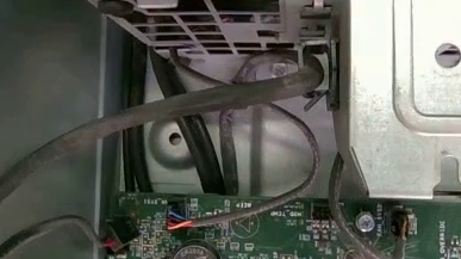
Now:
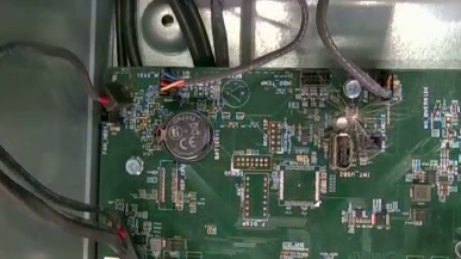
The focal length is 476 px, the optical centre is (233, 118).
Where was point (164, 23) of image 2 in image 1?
[172, 141]
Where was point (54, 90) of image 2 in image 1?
[58, 241]
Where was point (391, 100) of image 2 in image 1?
[406, 235]
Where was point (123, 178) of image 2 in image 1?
out of view
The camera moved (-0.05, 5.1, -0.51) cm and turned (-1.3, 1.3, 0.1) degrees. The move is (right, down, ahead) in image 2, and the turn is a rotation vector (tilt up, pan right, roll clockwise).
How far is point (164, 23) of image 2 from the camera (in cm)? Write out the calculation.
Same point in image 1: (172, 141)
Lens distortion: small
With the camera's turn undone = (172, 141) rotated by (1.3, -1.3, -0.1) degrees = (161, 130)
Parallax in y = 130 − 23 = 107 px
Pixels from centre = 130 − 118 = 12 px
Depth = (focal length × move down − pixels from centre × move ahead) ÷ parallax = (476 × 5.1 − 12 × (-0.51)) ÷ 107 = (2427.6 − (-6.12)) ÷ 107 = 2433.72 ÷ 107 = 22.7 cm
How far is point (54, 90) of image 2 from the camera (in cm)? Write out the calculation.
Same point in image 1: (58, 241)
Lens distortion: small
With the camera's turn undone = (58, 241) rotated by (1.3, -1.3, -0.1) degrees = (47, 231)
Parallax in y = 231 − 90 = 141 px
Pixels from centre = 231 − 118 = 113 px
Depth = (focal length × move down − pixels from centre × move ahead) ÷ parallax = (476 × 5.1 − 113 × (-0.51)) ÷ 141 = (2427.6 − (-57.63)) ÷ 141 = 2485.23 ÷ 141 = 17.6 cm
